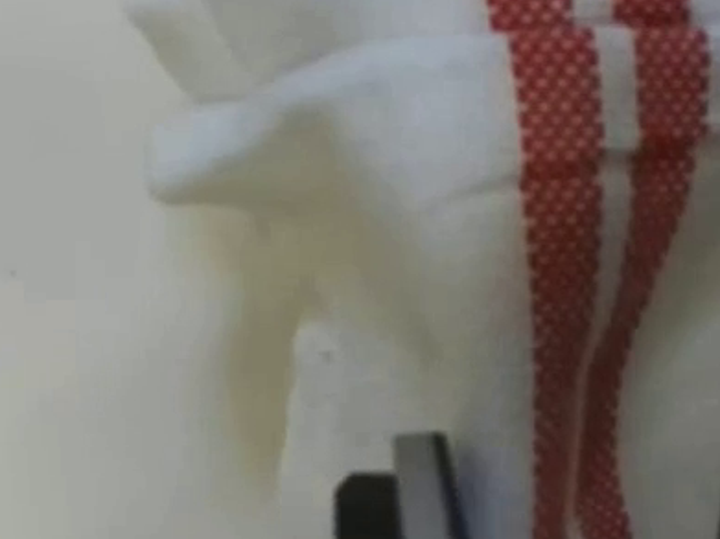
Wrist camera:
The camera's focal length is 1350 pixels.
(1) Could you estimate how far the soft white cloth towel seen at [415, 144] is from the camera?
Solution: That's 16.9 cm.
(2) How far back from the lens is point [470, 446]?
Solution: Estimated at 18.1 cm.
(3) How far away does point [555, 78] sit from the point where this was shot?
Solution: That's 17.1 cm.
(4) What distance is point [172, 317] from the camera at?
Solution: About 26.3 cm.
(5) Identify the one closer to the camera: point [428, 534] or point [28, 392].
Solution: Point [428, 534].
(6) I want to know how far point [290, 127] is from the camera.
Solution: Close to 17.5 cm.
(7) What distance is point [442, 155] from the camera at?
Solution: That's 16.9 cm.
